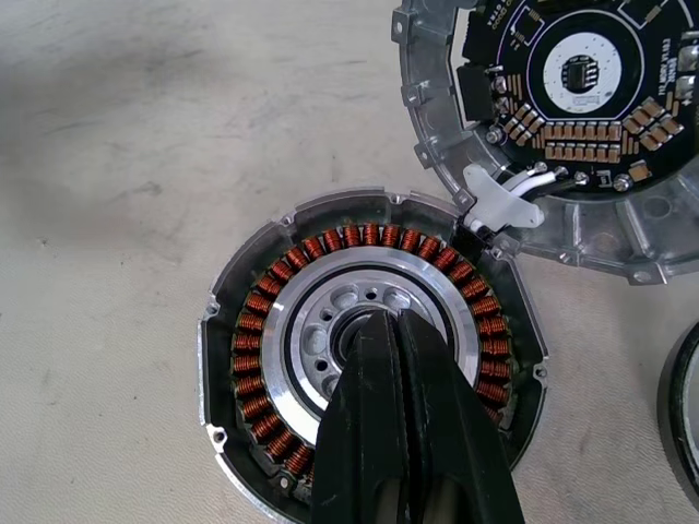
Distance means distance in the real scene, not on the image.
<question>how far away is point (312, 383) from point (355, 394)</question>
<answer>The distance is about 4 centimeters.</answer>
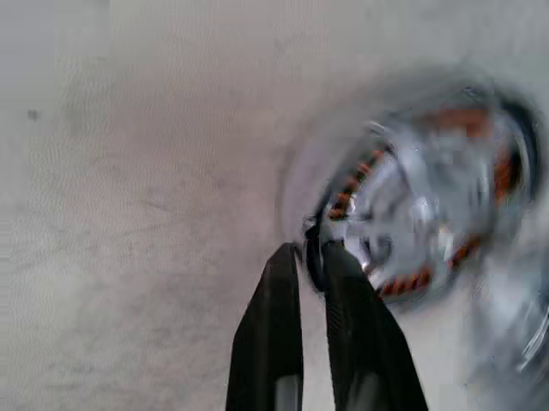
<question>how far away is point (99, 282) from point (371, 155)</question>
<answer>The distance is about 9 centimeters.</answer>
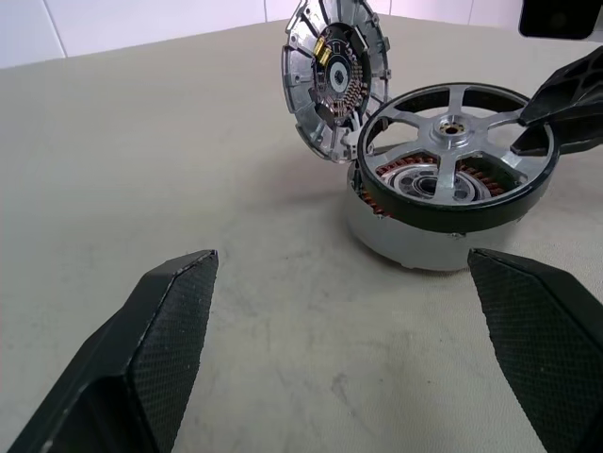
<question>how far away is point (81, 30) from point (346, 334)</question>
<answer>The distance is about 62 centimeters.</answer>
